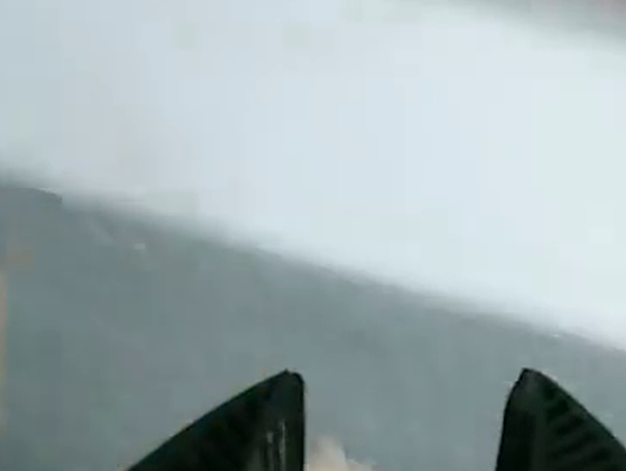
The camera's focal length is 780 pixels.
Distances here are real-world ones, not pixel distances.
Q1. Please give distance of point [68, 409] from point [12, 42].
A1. Approx. 22.8 cm.

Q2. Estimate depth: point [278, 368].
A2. Approx. 44.0 cm.

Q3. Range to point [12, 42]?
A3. Approx. 48.1 cm.

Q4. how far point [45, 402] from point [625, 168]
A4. Approx. 35.0 cm.

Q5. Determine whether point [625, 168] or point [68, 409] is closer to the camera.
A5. Point [68, 409].

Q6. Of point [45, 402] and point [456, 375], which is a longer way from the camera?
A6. Point [456, 375].

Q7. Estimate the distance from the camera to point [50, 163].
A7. Approx. 52.7 cm.

